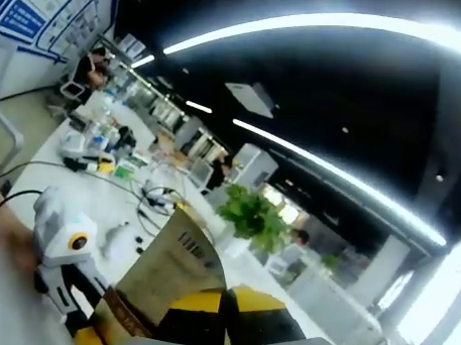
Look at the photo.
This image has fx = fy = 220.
the plant at (255, 219) width across:
190 millimeters
viewer distance to the plant at (255, 219):
876 millimeters
